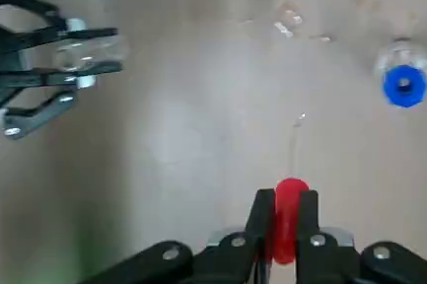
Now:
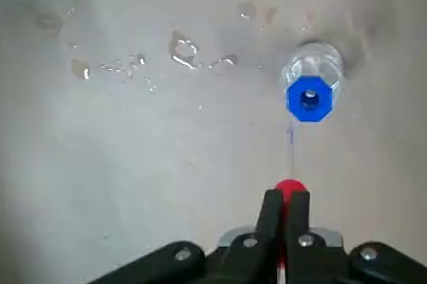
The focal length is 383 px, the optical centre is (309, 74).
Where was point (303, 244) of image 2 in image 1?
on the gripper
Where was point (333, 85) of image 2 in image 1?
[426, 79]
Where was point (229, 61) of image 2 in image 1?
[327, 39]
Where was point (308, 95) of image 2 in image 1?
[402, 83]
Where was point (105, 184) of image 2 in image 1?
[190, 120]
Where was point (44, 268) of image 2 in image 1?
[122, 177]
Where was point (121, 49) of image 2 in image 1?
[237, 7]
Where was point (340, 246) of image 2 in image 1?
on the gripper
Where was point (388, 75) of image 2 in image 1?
out of view
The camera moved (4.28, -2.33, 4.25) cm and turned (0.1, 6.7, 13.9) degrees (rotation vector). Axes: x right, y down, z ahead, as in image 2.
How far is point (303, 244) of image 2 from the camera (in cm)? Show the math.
Same point in image 1: it moves with the camera, so can't triangulate
Depth by eye ≈ 10.6 cm
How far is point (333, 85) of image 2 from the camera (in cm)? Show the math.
Same point in image 1: (426, 79)
Lens distortion: small
Corrected for the turn = (426, 79) rotated by (-0.1, -6.7, -13.9) degrees = (377, 57)
Disparity in x = 377 − 333 = 44 px
Pixels from centre = 377 − 309 = 68 px
Depth = (focal length × move right − pixels from centre × move ahead) ÷ disparity = (383 × 4.28 − 68 × 4.25) ÷ 44 = (1639.24 − 289) ÷ 44 = 1350.24 ÷ 44 = 30.7 cm
